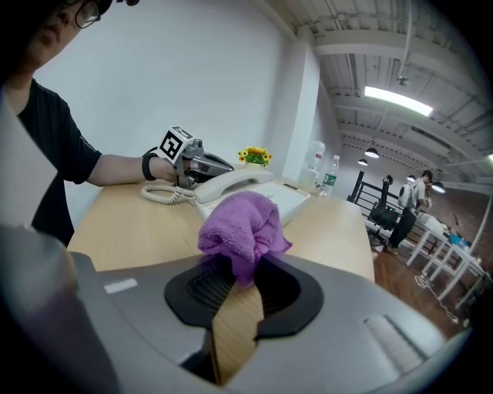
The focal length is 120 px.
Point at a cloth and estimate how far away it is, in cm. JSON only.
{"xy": [243, 228], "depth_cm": 8.3}
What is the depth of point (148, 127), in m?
0.569
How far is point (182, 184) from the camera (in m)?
0.293
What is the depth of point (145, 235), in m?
0.132
